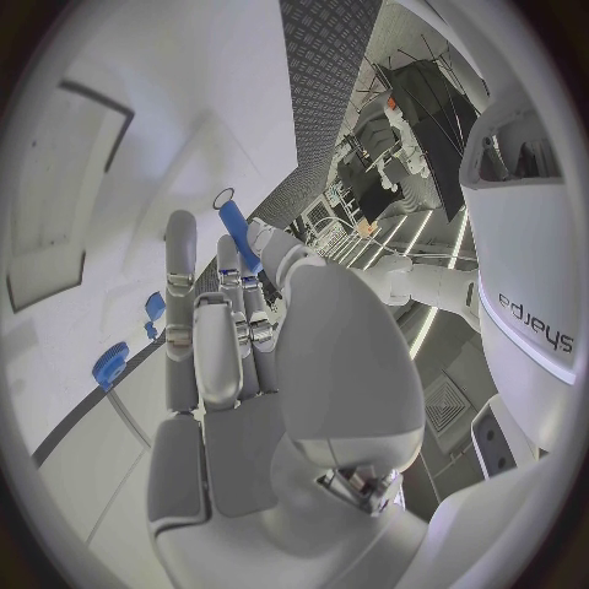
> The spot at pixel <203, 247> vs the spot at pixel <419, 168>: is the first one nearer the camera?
yes
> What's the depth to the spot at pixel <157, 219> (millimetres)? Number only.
81
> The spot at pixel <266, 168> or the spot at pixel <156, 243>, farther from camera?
spot at pixel <266, 168>
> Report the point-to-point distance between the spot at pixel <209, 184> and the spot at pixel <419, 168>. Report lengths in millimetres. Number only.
2957
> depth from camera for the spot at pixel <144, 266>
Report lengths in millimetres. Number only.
102
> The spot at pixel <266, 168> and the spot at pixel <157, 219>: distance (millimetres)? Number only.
107
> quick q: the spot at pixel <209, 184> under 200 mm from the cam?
yes
